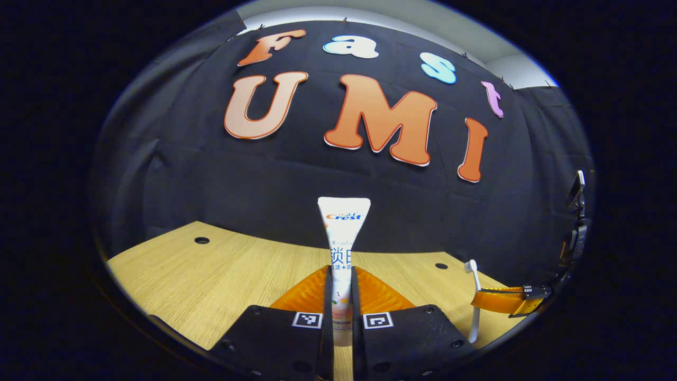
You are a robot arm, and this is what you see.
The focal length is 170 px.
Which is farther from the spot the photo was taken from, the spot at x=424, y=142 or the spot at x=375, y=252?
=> spot at x=375, y=252
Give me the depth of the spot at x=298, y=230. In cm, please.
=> 57.7
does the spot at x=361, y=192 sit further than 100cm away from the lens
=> no
